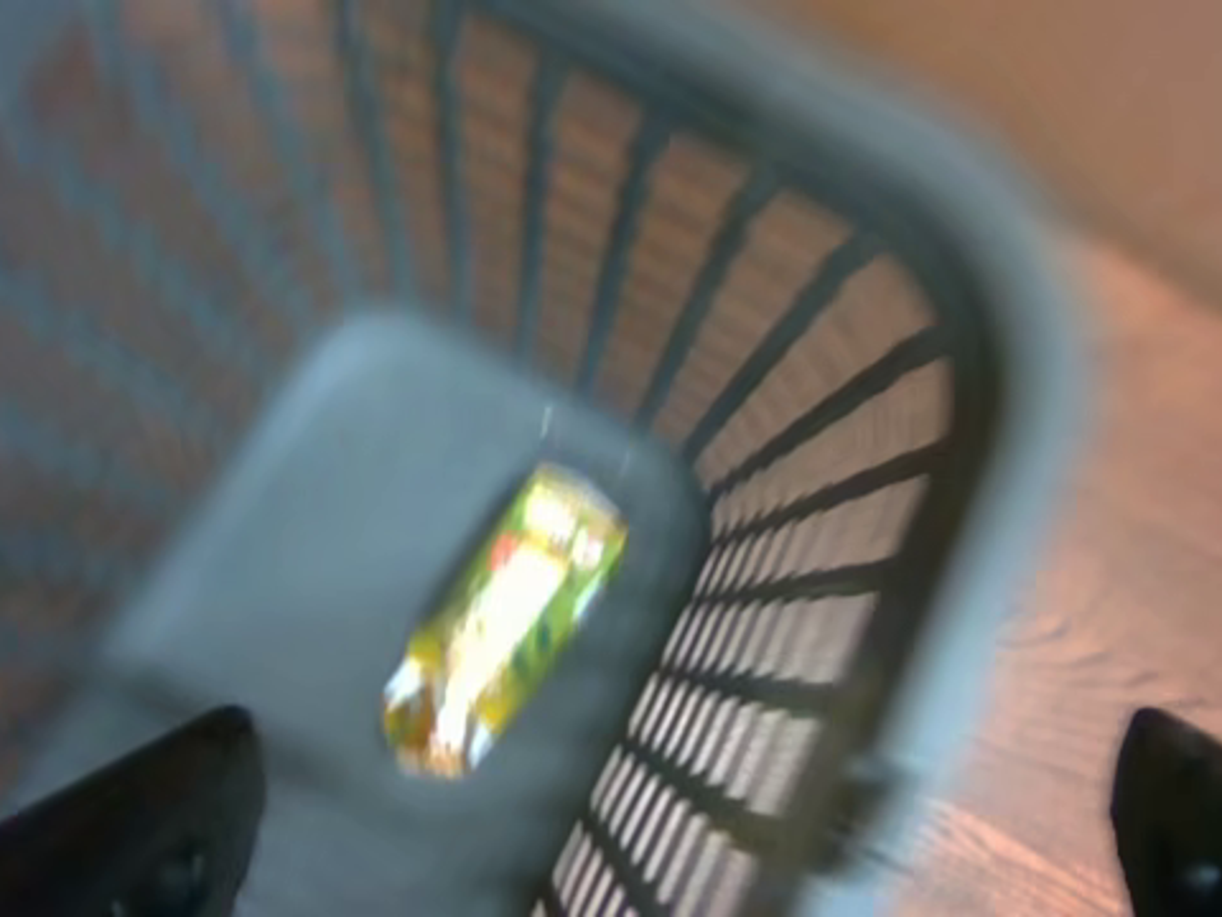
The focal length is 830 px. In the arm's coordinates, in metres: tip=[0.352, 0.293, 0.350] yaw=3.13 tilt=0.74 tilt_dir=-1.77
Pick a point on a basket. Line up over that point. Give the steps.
Basket: pixel (316, 255)
Spot straight below the gripper: (554, 704)
Offset right in the picture ≈ -0.116 m
Offset up in the picture ≈ 0.190 m
Picture right, in the arm's axes = (cos(yaw), sin(yaw)) = (cos(3.13), sin(3.13)) = (-1.000, 0.012)
Picture up, in the arm's axes = (-sin(yaw), cos(yaw)) = (-0.012, -1.000)
Move = offset right · picture right + offset up · picture up = -0.116 · (-1.000, 0.012) + 0.190 · (-0.012, -1.000) = (0.114, -0.191) m
Target = tip + move = (0.352, 0.293) + (0.114, -0.191) = (0.466, 0.102) m
Length of the move = √(0.114² + (-0.191)²) = 0.222 m
Already lined up (within 0.02 m)? 0.222 ≥ 0.02, so no
